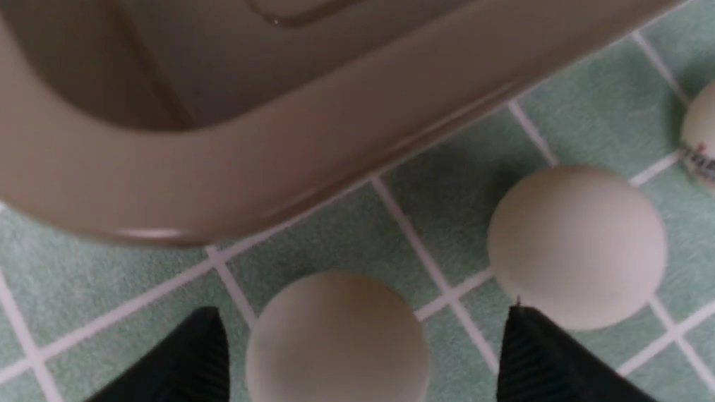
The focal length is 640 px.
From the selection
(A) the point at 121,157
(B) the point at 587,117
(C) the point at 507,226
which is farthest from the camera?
(B) the point at 587,117

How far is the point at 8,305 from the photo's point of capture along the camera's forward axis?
0.153 meters

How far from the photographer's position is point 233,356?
15.7 centimetres

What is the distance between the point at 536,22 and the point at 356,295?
0.073 metres

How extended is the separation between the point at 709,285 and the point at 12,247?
0.601 ft

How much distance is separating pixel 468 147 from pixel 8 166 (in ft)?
0.416

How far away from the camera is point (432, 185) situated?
175 millimetres

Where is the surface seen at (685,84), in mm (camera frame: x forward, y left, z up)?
(196, -100, 36)

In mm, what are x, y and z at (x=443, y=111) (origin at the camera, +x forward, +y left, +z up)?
(86, -12, 12)

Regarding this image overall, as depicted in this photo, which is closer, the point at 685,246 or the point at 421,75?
the point at 421,75

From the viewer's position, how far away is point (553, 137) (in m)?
0.184

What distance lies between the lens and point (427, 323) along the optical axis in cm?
16.4

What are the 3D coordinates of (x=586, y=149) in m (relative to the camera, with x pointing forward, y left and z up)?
(0.185, -0.066, 0.015)

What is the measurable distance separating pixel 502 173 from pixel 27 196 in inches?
5.14

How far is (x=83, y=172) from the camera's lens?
0.259 feet

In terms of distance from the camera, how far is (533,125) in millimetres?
185

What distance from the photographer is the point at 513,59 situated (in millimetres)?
89

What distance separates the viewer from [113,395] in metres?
0.083

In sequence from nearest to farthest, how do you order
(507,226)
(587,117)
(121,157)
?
(121,157)
(507,226)
(587,117)

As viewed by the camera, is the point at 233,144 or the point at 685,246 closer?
the point at 233,144

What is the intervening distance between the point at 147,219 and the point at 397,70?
0.126ft
